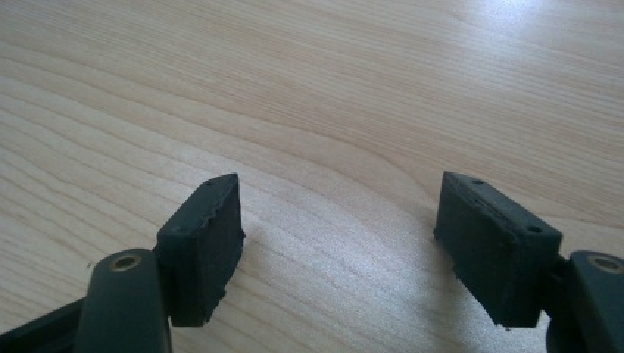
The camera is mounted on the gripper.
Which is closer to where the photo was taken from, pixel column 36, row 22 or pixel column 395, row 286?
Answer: pixel column 395, row 286
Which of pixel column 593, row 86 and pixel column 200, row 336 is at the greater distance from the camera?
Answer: pixel column 593, row 86
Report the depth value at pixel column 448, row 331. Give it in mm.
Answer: approximately 94 mm
